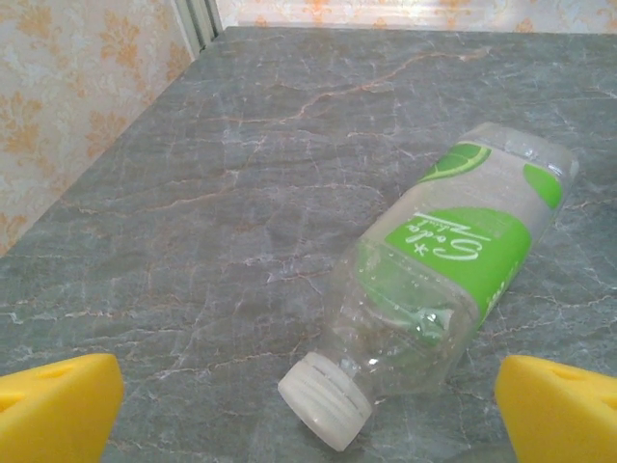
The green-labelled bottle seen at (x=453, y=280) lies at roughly thirteen centimetres from the camera.
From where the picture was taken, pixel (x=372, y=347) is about thirteen centimetres away.
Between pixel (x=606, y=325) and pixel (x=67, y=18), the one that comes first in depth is pixel (x=606, y=325).
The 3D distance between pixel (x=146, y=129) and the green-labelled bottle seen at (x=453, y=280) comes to twenty-nine centimetres.
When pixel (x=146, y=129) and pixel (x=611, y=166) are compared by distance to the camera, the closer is pixel (x=611, y=166).
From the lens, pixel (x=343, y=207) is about twenty-four centimetres away.
